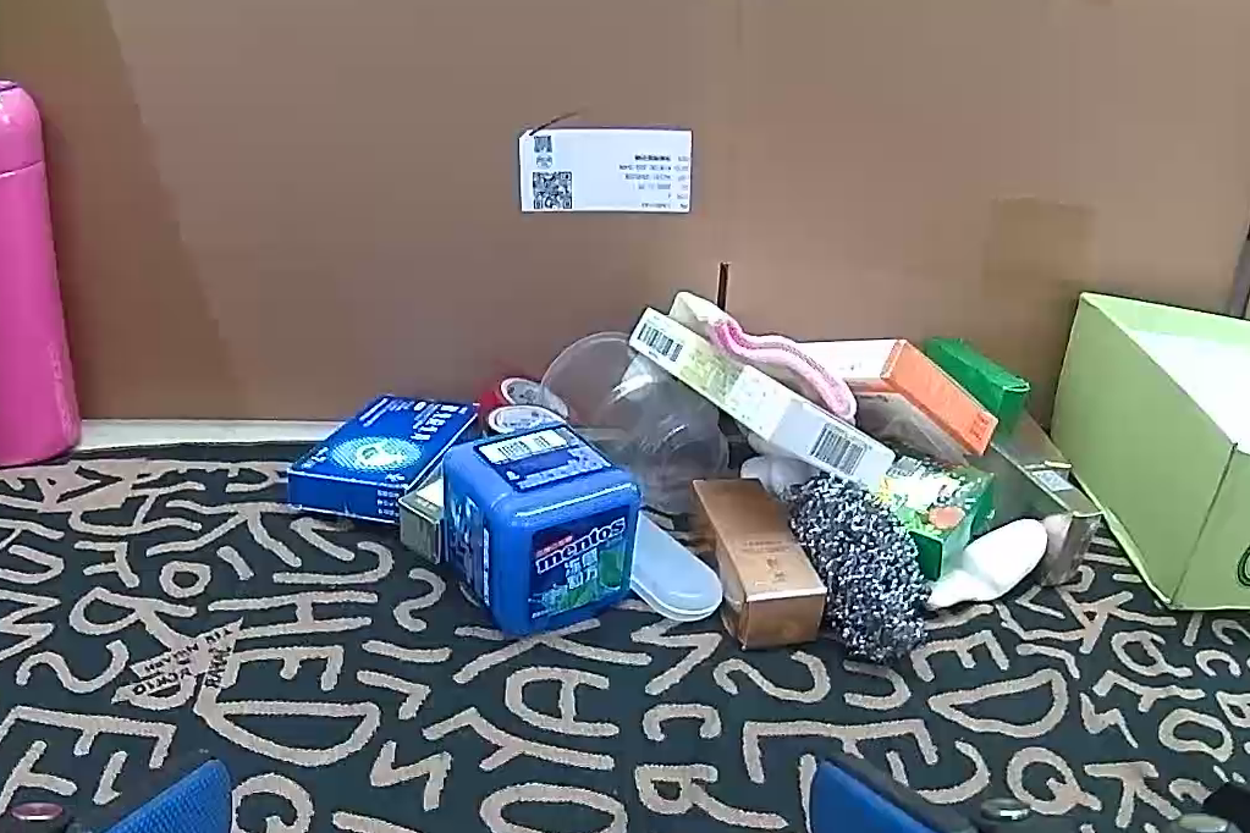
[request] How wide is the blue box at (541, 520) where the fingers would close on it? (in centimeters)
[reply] 7.3 cm
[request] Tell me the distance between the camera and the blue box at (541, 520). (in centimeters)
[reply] 29.7 cm
